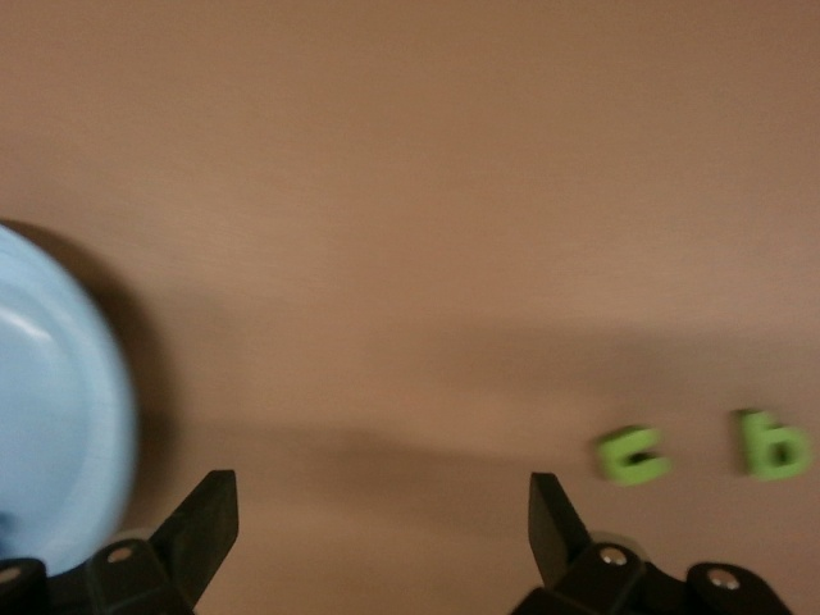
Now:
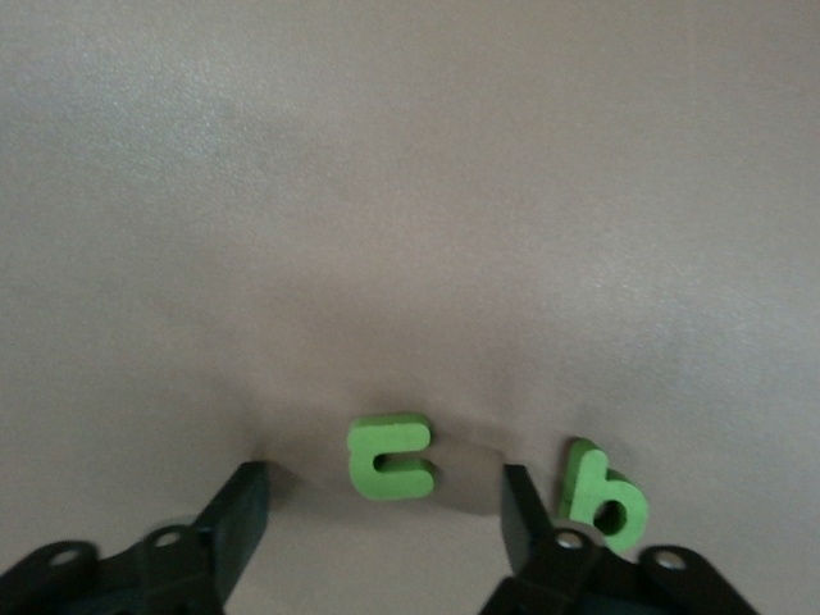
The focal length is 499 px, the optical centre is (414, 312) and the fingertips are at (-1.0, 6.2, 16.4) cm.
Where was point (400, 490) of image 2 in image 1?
[650, 472]
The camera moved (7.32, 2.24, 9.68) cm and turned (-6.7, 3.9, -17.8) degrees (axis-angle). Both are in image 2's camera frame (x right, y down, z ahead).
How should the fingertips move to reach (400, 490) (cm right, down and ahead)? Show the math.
In image 1: (650, 472)
Lens distortion: small
Corrected for the turn = (650, 472) rotated by (6.7, -3.9, 17.8) degrees = (555, 462)
Shift in x = 555 - 400 = 155 px
Pixels from centre = 555 - 414 = 141 px
Depth = (focal length * move right - pixels from centre * move ahead) / shift = (499 * 7.32 - 141 * 9.68) / 155 = (3652.68 - 1364.88) / 155 = 2287.8 / 155 = 14.8 cm
Right of the camera = (x - centre x) * depth / focal length = (400 - 414) * 14.8 / 499 = -0.4 cm
Down from the camera = (y - centre y) * depth / focal length = (490 - 312) * 14.8 / 499 = 5.3 cm
Offset = (right, down, depth) - fingertips = (-0.4, 5.3, 14.8) - (-1.0, 6.2, 16.4) = (0.6, -0.9, -1.6) cm
Between the fingers? maybe
